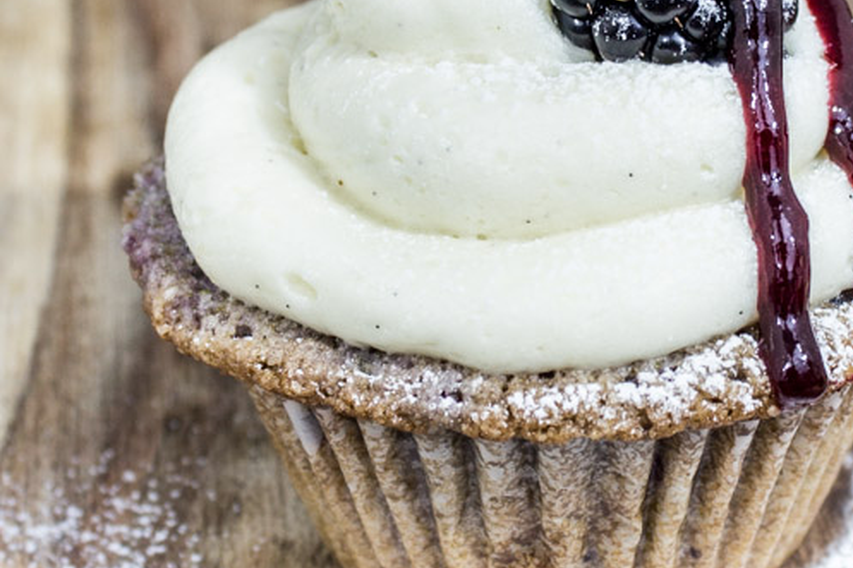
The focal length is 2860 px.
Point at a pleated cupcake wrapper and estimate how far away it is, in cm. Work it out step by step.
Position in the image: (563, 512)
Edge pixels: (316, 517), (821, 501)
Span in the image = √((821 - 316)² + (517 - 501)²) = 505 px
True span ≈ 4.9 cm
Depth = focal length × true span / span in the image = 2860 × 4.9 / 505 = 27.8 cm
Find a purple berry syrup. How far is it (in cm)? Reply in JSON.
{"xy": [773, 143], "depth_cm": 26.2}
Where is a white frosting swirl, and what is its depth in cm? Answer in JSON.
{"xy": [491, 150], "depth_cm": 26.0}
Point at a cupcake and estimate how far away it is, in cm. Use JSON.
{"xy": [558, 218], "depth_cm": 26.2}
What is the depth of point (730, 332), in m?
0.263
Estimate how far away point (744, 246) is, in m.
0.261
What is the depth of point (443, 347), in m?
0.259
